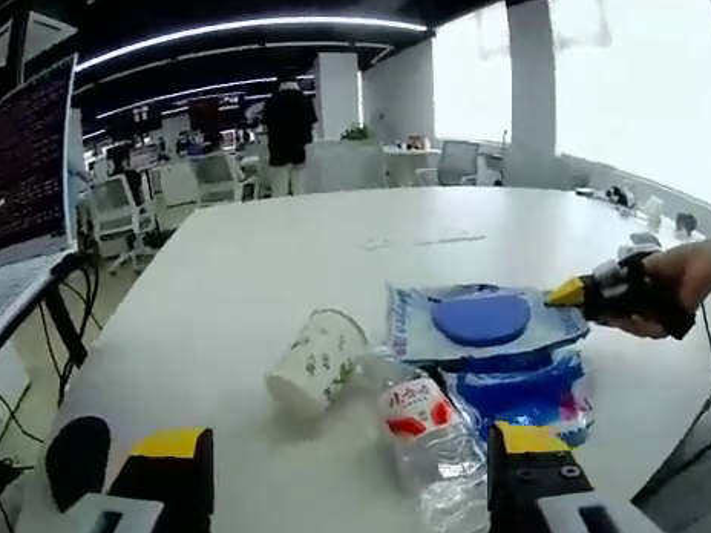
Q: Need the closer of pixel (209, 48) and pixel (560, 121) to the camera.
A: Pixel (560, 121) is nearer the lens.
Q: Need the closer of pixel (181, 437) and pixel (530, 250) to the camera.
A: Pixel (181, 437) is nearer the lens.
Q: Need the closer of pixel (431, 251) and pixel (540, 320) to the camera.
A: Pixel (540, 320) is nearer the lens.
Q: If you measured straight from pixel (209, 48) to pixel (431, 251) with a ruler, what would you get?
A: About 224.4 inches.
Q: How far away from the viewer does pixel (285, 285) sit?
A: Roughly 19.5 inches from the viewpoint.
